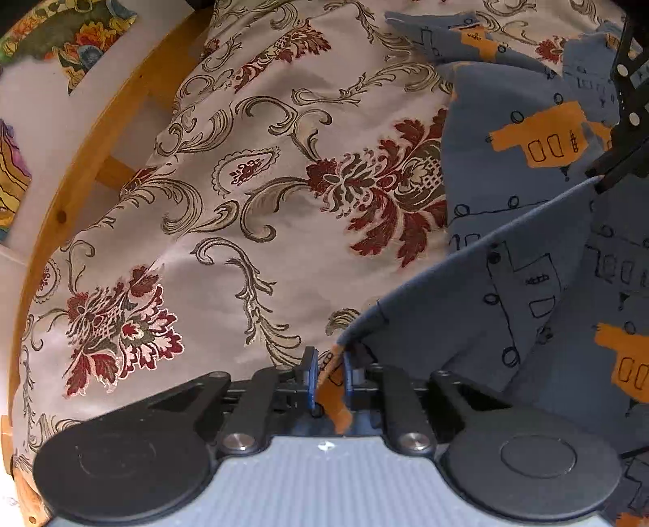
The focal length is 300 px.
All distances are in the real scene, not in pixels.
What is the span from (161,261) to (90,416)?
0.16m

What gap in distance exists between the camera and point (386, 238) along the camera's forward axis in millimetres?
237

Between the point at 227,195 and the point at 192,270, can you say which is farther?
the point at 227,195

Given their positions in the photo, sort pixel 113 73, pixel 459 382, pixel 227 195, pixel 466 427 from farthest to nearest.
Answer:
pixel 113 73 > pixel 227 195 > pixel 459 382 > pixel 466 427

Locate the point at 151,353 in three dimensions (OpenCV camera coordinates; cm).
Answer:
(-14.6, 6.0, 21.6)

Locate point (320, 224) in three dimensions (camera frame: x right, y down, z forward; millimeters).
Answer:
(-6, -51, 267)

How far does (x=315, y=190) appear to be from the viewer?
0.27 meters

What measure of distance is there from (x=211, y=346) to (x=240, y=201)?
0.425ft

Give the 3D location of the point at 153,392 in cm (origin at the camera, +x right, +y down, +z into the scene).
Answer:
(-14.4, 9.1, 20.7)

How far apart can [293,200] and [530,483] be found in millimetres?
266

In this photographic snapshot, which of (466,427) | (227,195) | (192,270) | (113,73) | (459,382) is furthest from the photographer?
(113,73)

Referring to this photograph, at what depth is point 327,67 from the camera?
11.61 inches

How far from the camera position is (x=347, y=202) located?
0.881 ft

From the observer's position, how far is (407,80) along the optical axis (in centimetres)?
27.6

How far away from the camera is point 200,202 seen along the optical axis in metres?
0.29

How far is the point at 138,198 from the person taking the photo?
26.8cm

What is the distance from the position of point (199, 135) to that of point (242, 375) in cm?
24.6

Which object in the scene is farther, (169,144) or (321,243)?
(169,144)

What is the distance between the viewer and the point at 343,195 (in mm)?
273

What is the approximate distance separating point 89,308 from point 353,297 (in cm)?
27.7

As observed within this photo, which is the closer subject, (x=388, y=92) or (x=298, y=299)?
(x=298, y=299)

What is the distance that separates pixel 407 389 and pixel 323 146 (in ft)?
0.85

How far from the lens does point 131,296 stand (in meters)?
0.22
